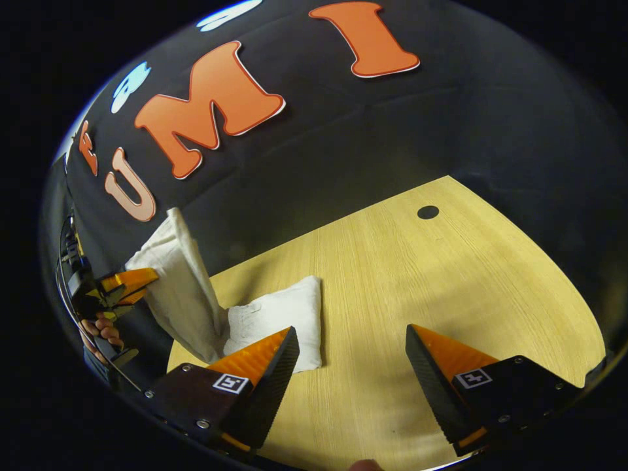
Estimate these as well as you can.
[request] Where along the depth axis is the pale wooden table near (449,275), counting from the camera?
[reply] 28.5 cm
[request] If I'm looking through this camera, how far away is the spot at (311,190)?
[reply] 53.6 cm
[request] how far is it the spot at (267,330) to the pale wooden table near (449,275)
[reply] 37.5 cm
